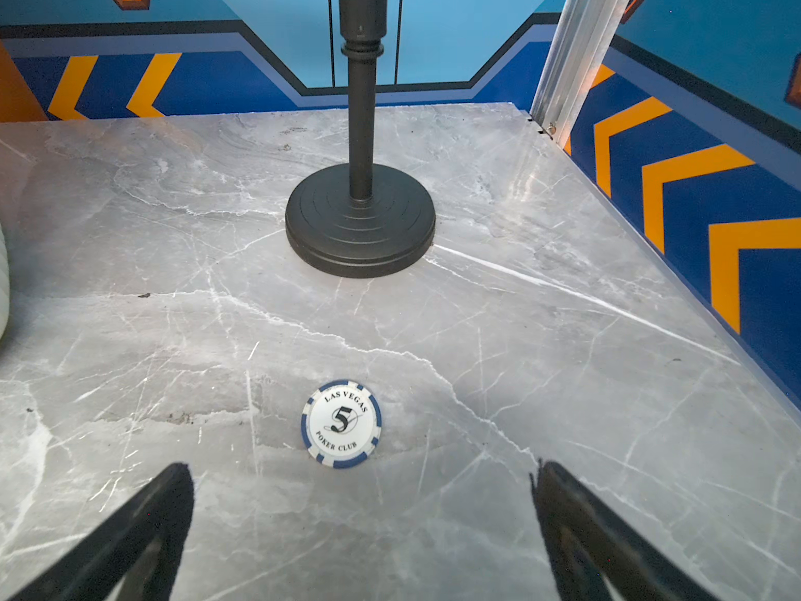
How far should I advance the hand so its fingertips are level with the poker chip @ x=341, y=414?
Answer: Around 6.6 centimetres.
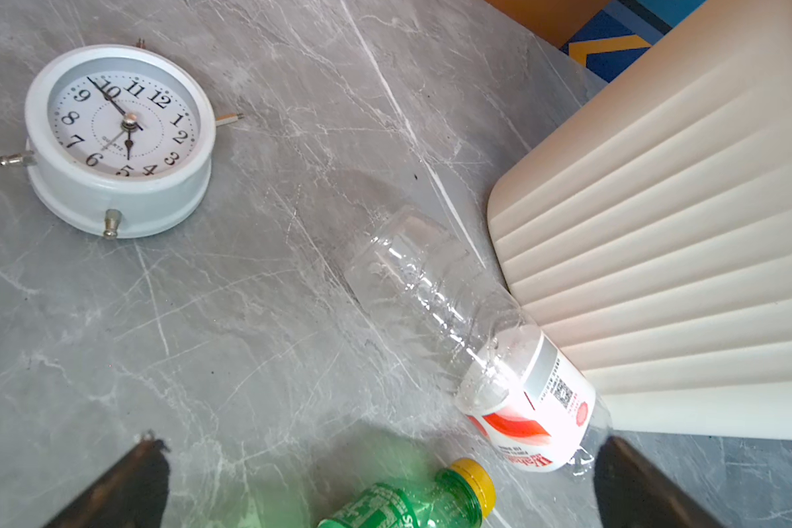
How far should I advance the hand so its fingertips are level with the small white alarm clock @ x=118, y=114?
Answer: Around 16.1 centimetres.
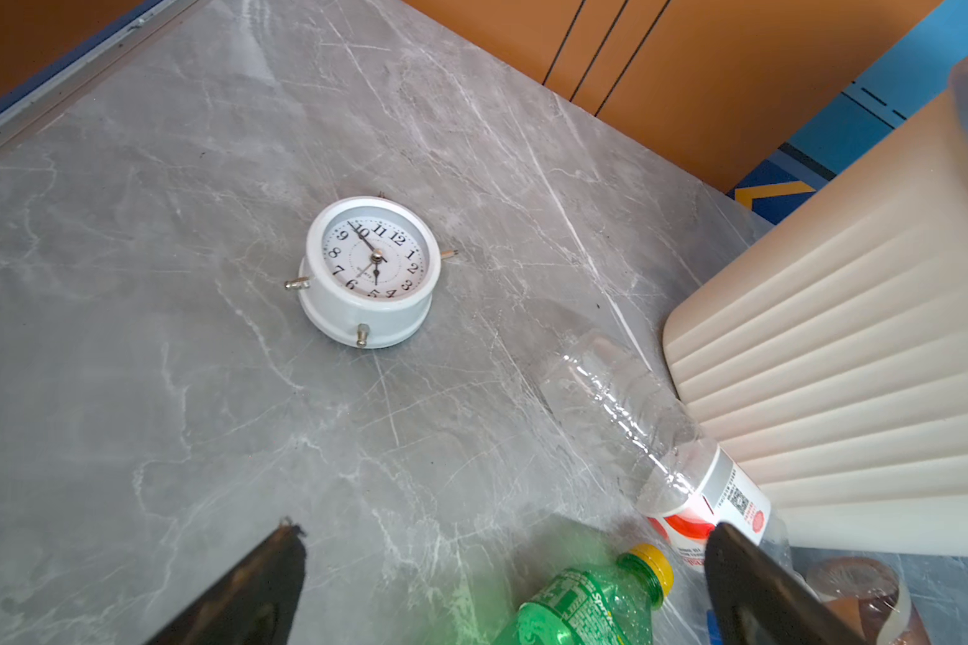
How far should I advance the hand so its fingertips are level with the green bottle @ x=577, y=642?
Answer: Around 5.0 centimetres.
